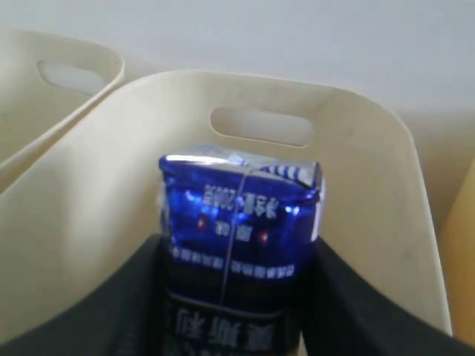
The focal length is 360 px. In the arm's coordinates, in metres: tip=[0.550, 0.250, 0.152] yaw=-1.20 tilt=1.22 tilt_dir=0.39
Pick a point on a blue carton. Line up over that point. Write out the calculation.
Blue carton: pixel (237, 208)
Where the gripper would land: (233, 259)
Gap right in the picture ≈ 0.002 m
Gap up in the picture ≈ -0.011 m (measured parallel to the ground, though from here the point appears above the landing spot)
Picture right, in the arm's axes = (cos(yaw), sin(yaw)) = (cos(-1.20), sin(-1.20)) = (0.362, -0.932)
Picture up, in the arm's axes = (-sin(yaw), cos(yaw)) = (0.932, 0.362)
Move = gap right · picture right + gap up · picture up = 0.002 · (0.362, -0.932) + (-0.011) · (0.932, 0.362) = (-0.010, -0.006) m
Target = tip + move = (0.550, 0.250) + (-0.010, -0.006) = (0.540, 0.244) m
Length of the move = √((-0.010)² + (-0.006)²) = 0.012 m
Lined up to begin with (within 0.02 m)? 0.012 < 0.02, so yes
